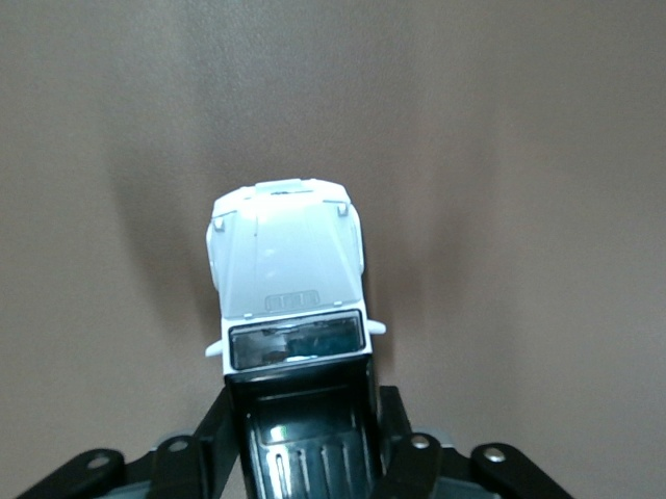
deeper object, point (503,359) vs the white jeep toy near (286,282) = point (503,359)
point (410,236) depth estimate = 16.3 cm
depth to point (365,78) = 15.0 cm
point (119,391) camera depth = 16.4 cm
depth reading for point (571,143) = 16.2 cm
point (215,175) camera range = 15.1 cm
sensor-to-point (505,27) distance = 15.1 cm
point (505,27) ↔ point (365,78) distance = 5.7 cm
